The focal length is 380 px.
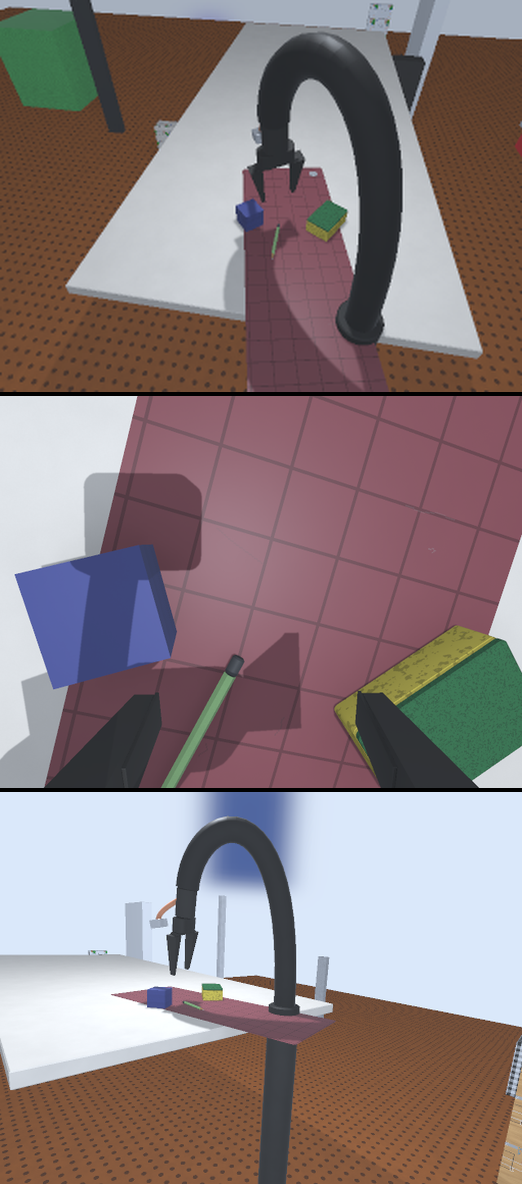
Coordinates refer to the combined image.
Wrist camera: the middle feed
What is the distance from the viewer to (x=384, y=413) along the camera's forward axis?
219 millimetres

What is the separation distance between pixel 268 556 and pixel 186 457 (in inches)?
2.73

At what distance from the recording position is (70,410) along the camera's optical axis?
0.19 metres

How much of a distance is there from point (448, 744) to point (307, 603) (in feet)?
0.35

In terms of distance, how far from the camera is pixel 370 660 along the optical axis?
9.35 inches

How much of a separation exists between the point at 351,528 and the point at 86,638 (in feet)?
0.50

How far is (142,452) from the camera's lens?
0.20 m

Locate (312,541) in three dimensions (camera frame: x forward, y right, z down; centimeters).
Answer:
(22.2, 3.0, -2.9)

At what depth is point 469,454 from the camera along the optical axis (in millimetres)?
231

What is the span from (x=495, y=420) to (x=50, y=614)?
262 mm

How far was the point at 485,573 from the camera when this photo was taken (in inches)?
9.54

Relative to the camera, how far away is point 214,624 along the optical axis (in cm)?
21.9

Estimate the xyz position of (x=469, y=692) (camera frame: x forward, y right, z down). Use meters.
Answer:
(0.205, 0.110, 0.053)

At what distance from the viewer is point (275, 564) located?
22.0 cm

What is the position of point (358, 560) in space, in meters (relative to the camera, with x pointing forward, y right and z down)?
(0.228, 0.058, -0.019)

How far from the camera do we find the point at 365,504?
0.22m
